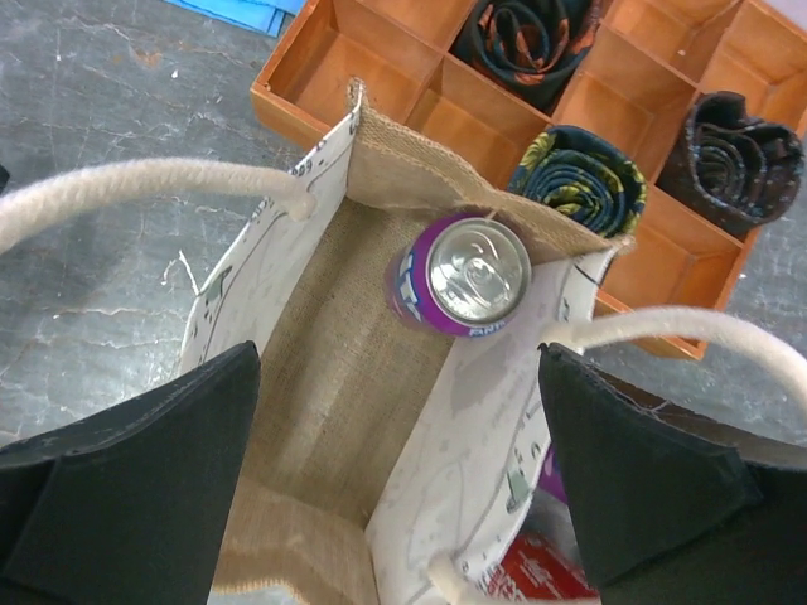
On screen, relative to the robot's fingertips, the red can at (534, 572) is lower.
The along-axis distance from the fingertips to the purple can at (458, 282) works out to 7.8 cm.
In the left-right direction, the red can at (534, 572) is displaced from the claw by 8.0 cm to the right.
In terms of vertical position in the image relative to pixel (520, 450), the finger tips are further up.
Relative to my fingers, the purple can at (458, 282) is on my right.
